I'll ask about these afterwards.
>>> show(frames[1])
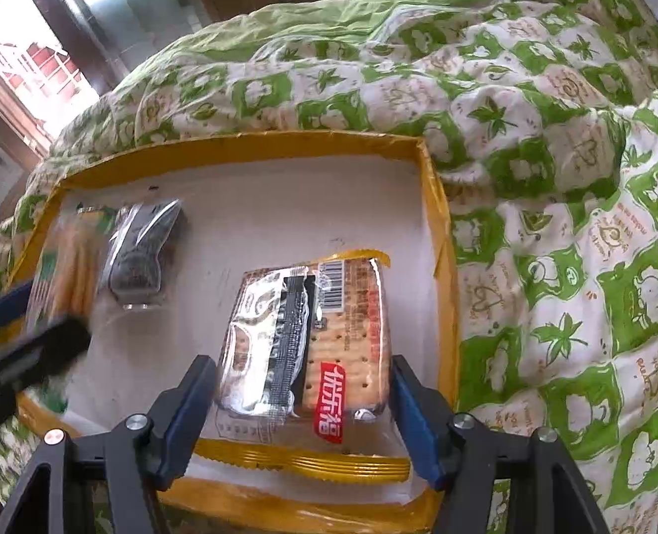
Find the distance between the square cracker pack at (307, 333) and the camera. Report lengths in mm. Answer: 113 millimetres
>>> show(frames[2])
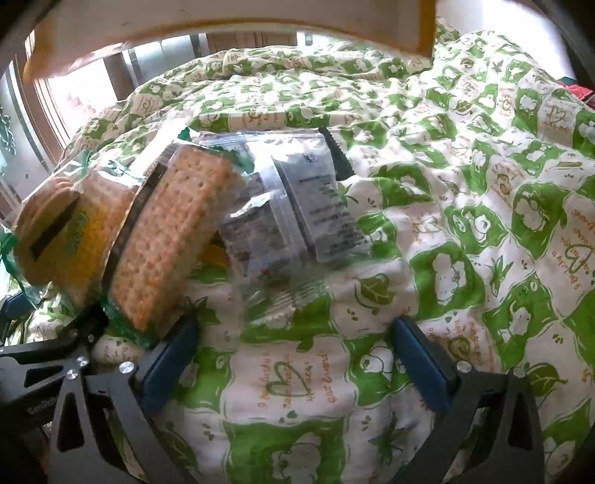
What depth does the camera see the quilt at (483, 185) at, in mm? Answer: 126 millimetres
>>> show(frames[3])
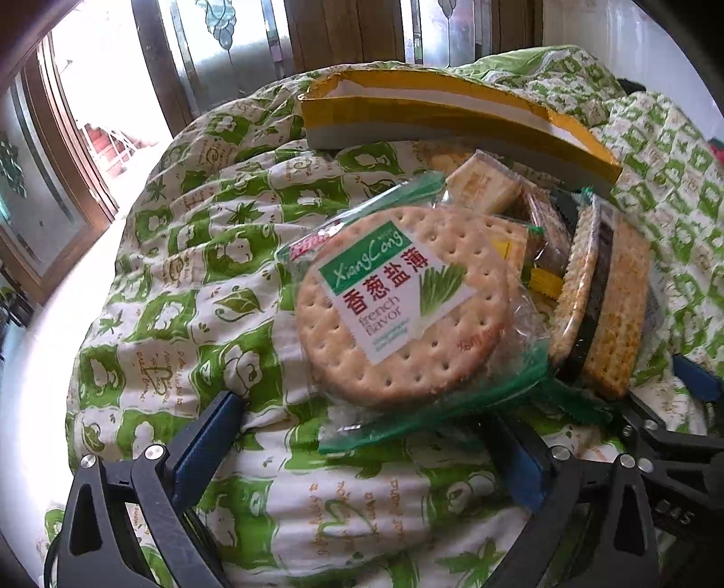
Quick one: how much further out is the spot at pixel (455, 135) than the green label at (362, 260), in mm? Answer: 63 millimetres
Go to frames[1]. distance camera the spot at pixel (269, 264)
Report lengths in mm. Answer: 165 millimetres
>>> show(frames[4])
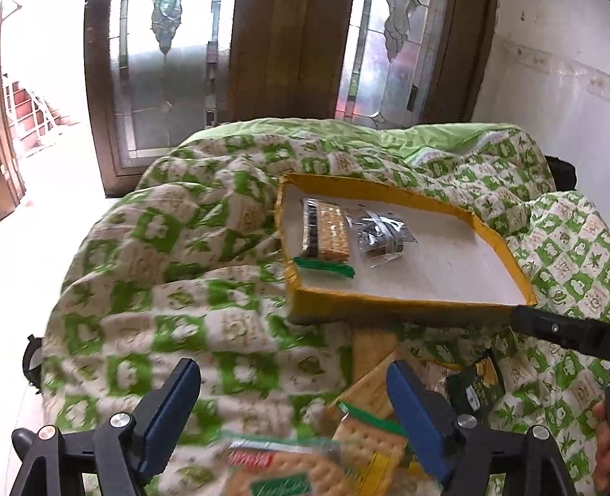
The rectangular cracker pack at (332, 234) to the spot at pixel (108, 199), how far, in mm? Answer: 1372 millimetres
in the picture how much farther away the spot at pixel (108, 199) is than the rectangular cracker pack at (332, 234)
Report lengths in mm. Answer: 888 millimetres
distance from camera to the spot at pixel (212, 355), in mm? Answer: 188 millimetres
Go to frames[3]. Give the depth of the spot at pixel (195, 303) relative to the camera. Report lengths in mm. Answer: 127 millimetres
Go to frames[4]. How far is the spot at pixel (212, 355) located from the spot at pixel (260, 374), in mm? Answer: 38 millimetres
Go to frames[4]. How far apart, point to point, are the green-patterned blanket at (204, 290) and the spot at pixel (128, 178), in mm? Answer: 1207 millimetres
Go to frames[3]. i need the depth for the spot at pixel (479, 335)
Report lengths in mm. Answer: 74 millimetres
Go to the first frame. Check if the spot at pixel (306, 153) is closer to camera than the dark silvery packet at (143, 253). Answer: no
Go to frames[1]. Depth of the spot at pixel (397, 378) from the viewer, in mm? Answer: 99 millimetres
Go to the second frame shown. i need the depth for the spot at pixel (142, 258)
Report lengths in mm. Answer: 85 millimetres
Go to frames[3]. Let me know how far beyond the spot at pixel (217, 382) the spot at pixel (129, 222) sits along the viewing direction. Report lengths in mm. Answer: 81 millimetres
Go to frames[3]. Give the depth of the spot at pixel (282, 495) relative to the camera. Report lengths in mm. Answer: 72 millimetres
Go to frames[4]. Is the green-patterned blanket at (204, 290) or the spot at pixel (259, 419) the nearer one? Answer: the spot at pixel (259, 419)
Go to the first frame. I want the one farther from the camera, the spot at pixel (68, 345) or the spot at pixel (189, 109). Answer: the spot at pixel (189, 109)
